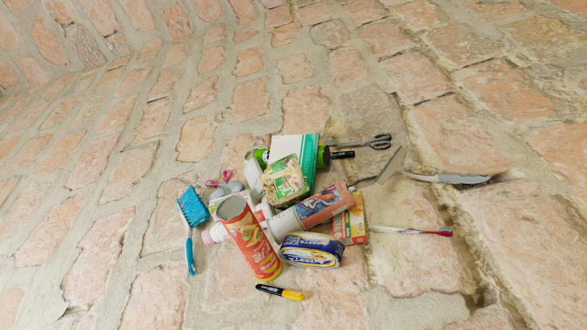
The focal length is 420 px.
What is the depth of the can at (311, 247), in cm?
94.2
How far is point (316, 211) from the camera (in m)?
0.979
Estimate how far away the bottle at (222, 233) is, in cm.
109.1
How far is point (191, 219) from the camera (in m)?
1.123
